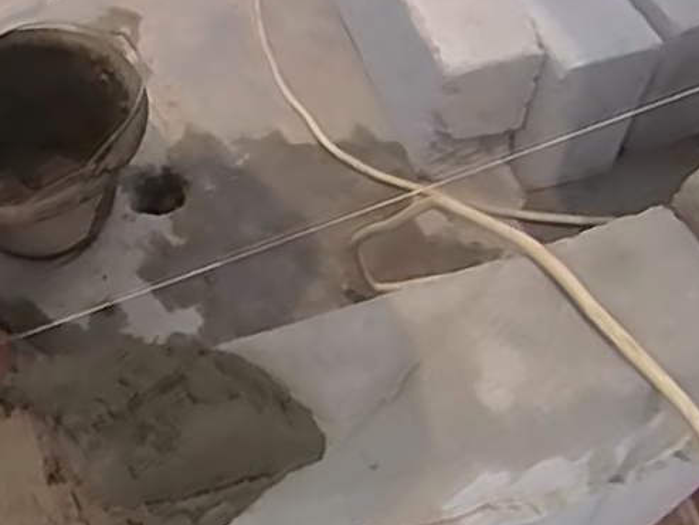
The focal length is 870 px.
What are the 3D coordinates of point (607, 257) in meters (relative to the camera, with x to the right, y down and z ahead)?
(0.146, -0.005, 0.544)

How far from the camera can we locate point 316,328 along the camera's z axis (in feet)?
1.736

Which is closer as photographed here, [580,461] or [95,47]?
[580,461]

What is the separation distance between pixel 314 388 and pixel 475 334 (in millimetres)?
96

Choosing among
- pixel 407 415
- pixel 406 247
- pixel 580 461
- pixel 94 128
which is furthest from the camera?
pixel 406 247

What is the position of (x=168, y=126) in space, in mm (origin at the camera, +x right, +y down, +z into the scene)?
(-224, -166, 1040)

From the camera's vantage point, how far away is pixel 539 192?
0.982 meters

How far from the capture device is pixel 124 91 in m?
0.879

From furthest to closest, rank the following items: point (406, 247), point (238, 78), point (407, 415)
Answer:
point (238, 78) > point (406, 247) > point (407, 415)

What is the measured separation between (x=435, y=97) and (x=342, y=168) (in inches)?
6.37

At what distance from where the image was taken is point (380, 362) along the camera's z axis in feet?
1.670

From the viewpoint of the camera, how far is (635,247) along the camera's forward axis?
534 mm

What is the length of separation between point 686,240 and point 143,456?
0.319m

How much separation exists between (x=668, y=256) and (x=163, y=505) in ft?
1.011

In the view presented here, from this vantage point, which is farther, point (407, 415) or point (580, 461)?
point (580, 461)

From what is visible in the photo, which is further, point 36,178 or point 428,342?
point 36,178

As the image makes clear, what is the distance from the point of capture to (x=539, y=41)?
2.781 feet

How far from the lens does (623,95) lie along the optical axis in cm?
87.3

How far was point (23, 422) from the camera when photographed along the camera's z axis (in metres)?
0.444

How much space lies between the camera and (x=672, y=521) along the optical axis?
786 mm

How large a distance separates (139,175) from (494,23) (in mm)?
430

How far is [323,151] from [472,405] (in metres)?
0.558

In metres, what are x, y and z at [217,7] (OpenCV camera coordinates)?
(-0.178, -0.343, 1.136)
